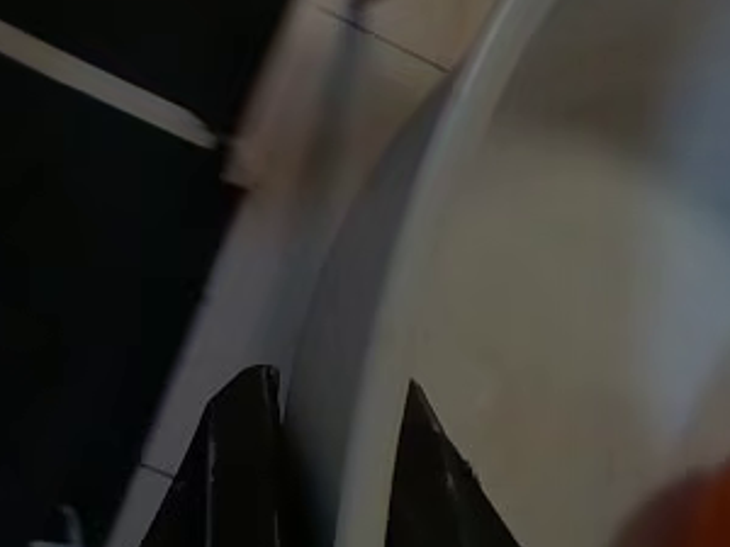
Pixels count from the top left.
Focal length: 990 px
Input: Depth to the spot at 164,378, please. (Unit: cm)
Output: 91.9
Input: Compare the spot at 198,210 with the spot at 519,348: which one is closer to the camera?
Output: spot at 519,348
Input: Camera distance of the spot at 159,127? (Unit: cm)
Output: 94.9
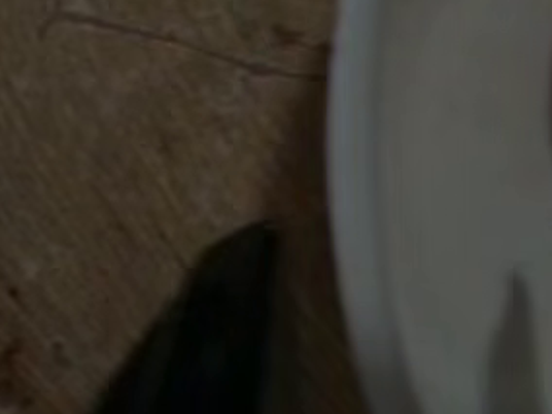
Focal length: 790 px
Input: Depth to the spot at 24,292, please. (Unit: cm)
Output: 12.4
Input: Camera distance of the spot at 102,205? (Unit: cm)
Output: 12.8
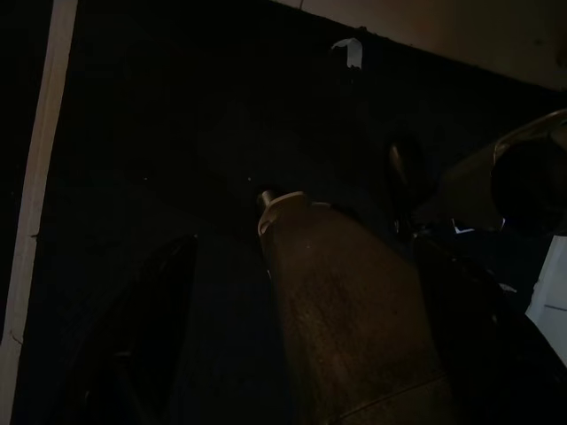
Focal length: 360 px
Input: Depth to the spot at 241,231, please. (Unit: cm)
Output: 60.5
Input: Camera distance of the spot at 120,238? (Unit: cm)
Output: 57.5
